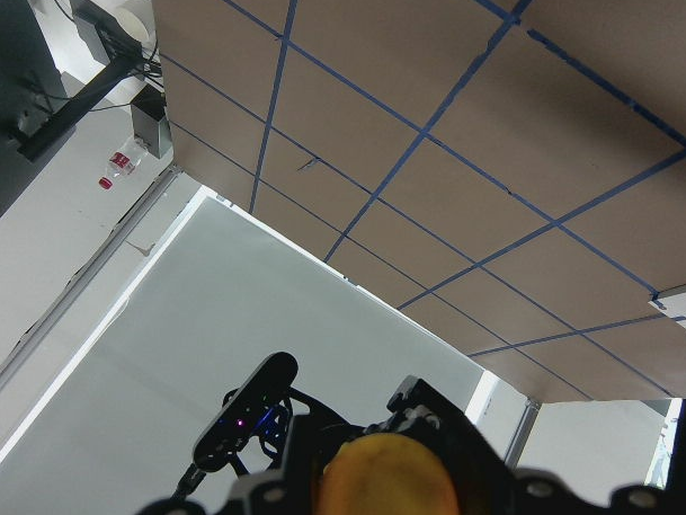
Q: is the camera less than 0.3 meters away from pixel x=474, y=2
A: No.
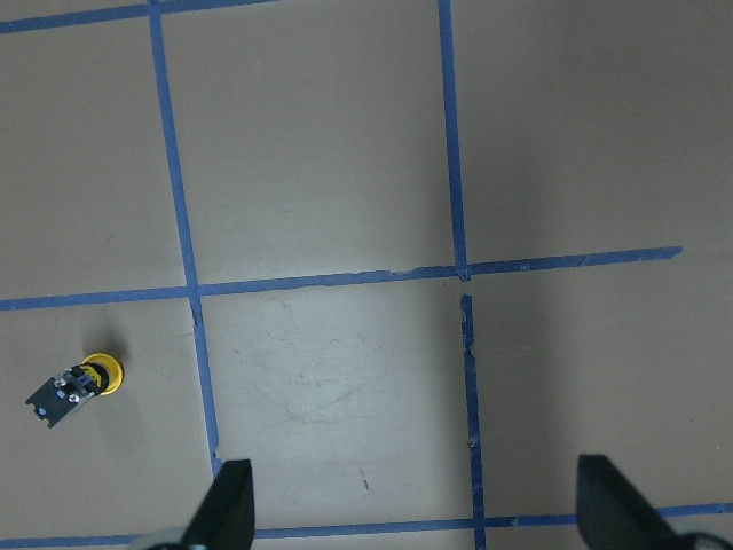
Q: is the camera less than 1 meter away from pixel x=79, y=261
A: Yes.
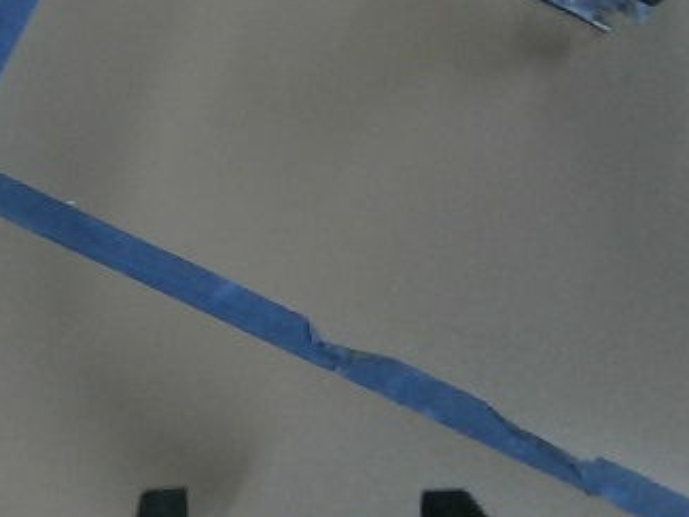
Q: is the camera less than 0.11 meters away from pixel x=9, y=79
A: No.
